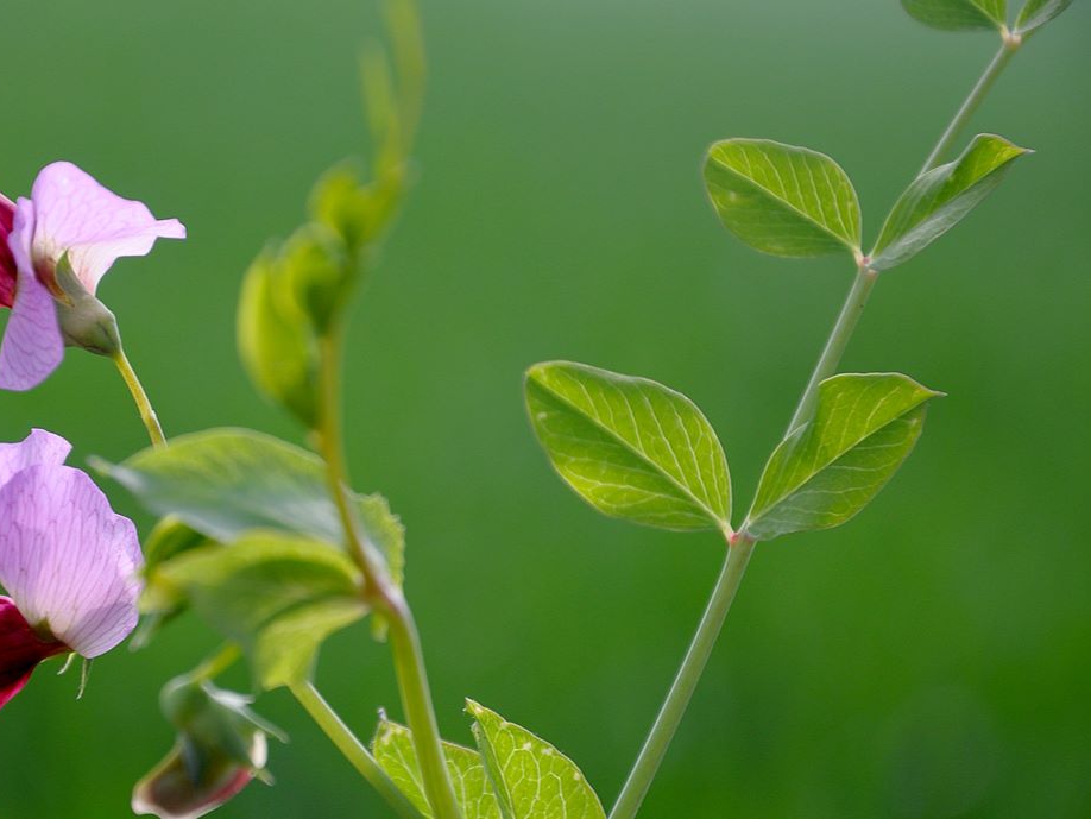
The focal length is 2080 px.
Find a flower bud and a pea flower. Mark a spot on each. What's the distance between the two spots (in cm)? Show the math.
Flower bud: at (203, 751), depth ≈ 21.1 cm
Pea flower: at (33, 568), depth ≈ 24.0 cm
Offset in the image plane ≈ 2.8 cm
Depth offset = 24.0 − 21.1 = 2.9 cm
Total distance = √(offset in the image plane² + depth offset²) = √(2.8² + 2.9²) = 4.0 cm
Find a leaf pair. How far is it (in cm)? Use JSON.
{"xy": [687, 457], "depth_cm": 25.6}
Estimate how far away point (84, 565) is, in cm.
23.7
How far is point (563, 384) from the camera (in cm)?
24.5
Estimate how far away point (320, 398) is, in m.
0.173
